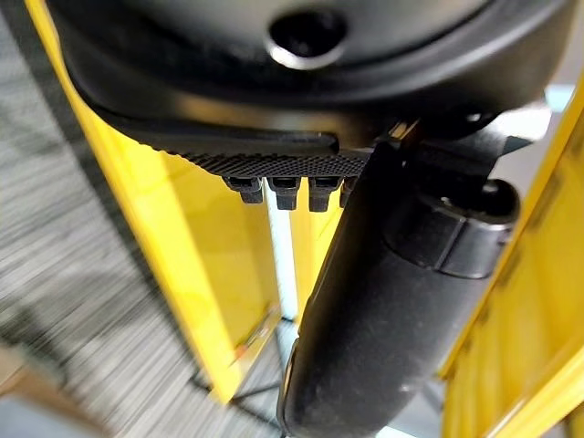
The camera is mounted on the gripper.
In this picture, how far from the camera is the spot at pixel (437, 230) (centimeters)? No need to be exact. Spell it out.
Six centimetres.
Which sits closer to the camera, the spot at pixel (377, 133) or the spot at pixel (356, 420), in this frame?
The spot at pixel (377, 133).
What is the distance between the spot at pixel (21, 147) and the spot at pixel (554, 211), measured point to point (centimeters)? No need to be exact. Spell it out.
One hundred one centimetres.
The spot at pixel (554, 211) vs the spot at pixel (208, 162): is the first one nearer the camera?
No.
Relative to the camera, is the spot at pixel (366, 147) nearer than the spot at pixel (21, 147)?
Yes.
